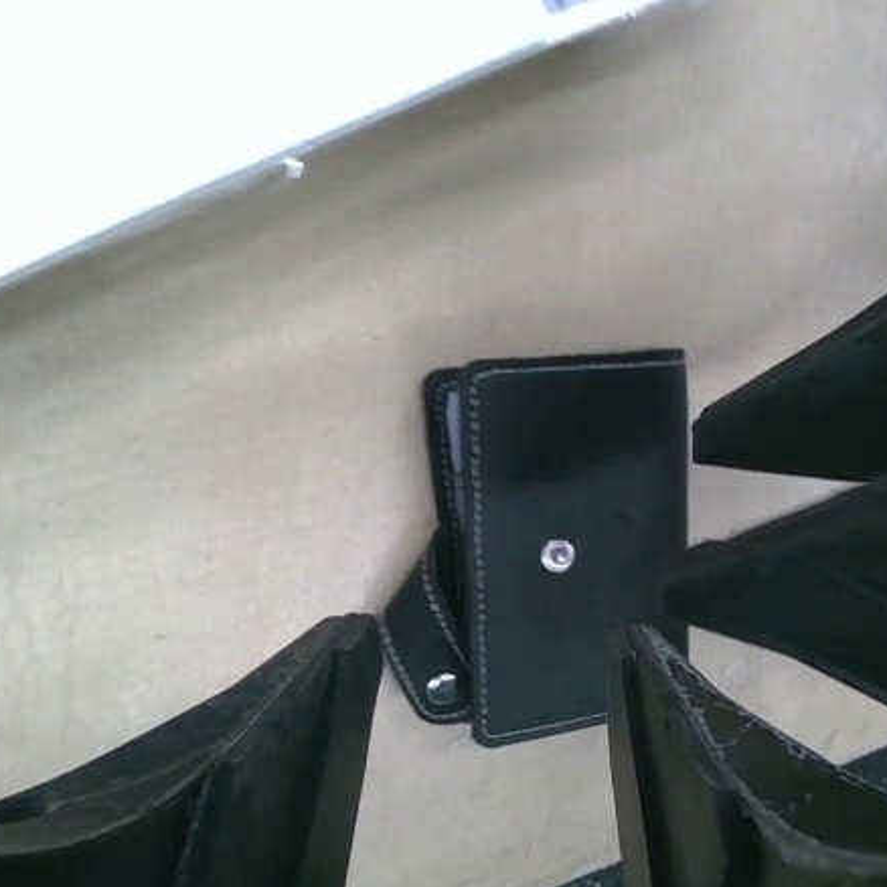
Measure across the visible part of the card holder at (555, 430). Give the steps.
Physical size: about 10.4 cm
Edges: (530, 737), (538, 358)
Size in the image = sqrt((538 - 530)^2 + (737 - 358)^2) = 379 px
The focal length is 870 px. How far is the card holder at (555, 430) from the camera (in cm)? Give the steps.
Depth = focal length * physical size / size in the image = 870 * 10.4 / 379 = 23.9 cm
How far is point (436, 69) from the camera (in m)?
0.17
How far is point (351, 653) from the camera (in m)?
0.12
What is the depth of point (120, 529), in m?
0.22
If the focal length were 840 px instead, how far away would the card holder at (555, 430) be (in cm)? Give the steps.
Depth = focal length * physical size / size in the image = 840 * 10.4 / 379 = 23.1 cm
